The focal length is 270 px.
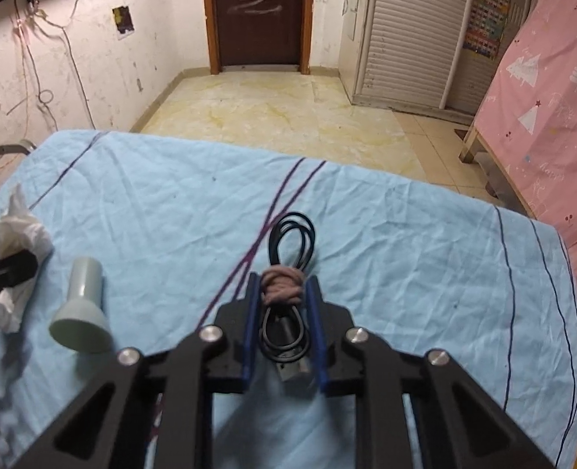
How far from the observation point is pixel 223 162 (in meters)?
0.186

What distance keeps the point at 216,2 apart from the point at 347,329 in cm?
255.4

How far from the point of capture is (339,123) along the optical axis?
1609mm

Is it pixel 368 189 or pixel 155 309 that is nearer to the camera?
pixel 155 309

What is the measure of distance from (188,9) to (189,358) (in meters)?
2.569

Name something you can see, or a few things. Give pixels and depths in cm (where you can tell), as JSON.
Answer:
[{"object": "blue-sheeted tabletop", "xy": [409, 242], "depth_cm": 15.0}, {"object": "pale plastic funnel", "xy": [82, 316], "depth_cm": 8.7}, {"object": "coiled black cable", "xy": [293, 233]}]

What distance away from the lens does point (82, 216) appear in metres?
0.153

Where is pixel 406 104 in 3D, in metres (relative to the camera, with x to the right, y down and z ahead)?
(0.901, -0.966, 1.722)

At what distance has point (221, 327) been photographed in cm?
8.9

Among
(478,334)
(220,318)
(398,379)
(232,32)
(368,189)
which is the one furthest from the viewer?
(232,32)

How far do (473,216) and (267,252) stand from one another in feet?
0.481

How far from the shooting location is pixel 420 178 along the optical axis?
1332 mm

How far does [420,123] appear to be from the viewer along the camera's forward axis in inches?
66.86

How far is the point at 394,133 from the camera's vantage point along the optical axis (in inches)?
61.97

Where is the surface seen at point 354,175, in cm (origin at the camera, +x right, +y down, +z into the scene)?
(4.6, -4.0, 18.0)

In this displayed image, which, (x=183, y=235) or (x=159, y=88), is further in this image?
(x=159, y=88)

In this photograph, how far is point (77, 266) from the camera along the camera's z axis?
11.1cm

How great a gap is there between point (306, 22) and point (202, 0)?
0.921 m
